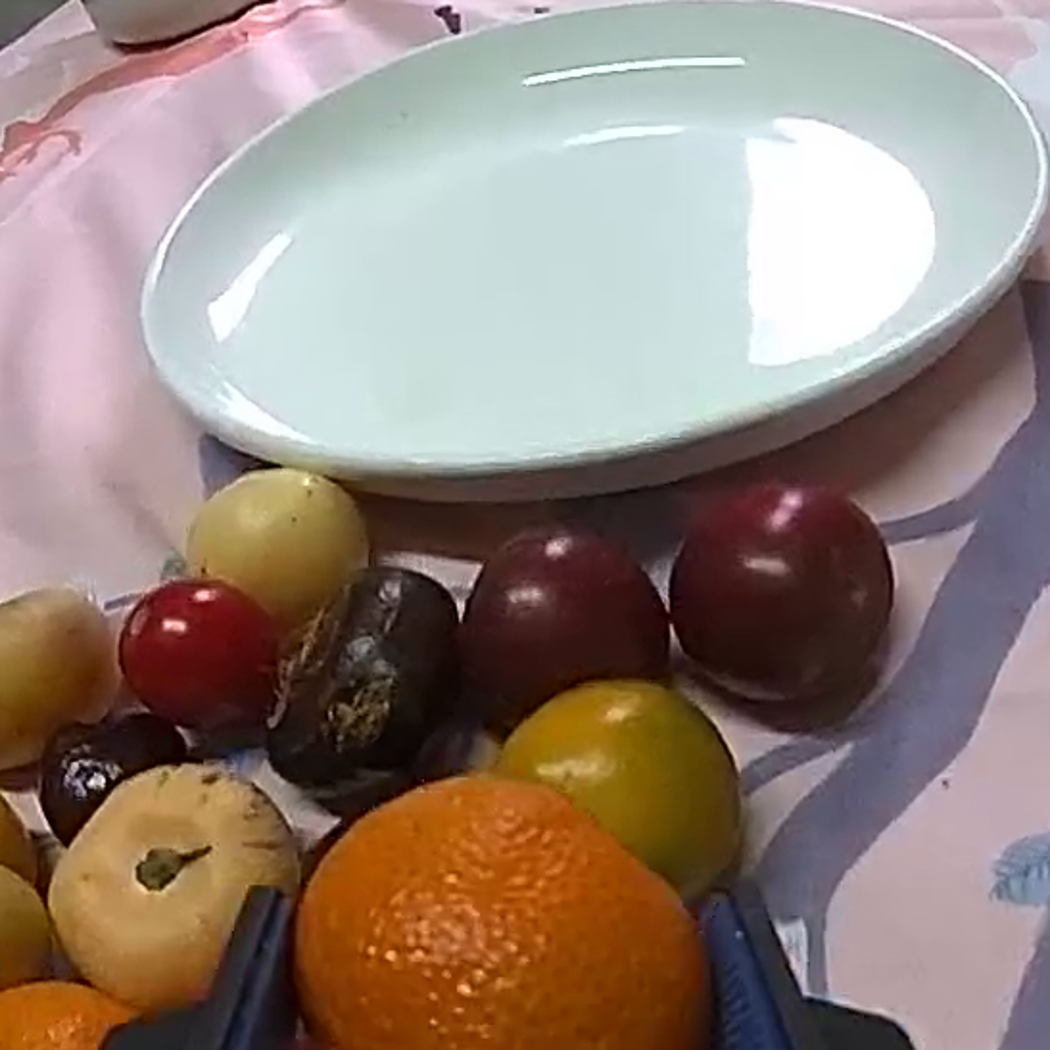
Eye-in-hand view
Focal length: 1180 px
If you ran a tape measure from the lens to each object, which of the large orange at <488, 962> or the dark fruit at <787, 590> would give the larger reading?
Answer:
The dark fruit
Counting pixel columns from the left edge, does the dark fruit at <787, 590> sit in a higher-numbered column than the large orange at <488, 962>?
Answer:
Yes
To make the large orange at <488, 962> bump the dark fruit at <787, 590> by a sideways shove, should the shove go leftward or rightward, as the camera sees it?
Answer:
Rightward
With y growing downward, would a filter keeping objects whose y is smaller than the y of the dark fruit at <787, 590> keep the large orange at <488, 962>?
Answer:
No
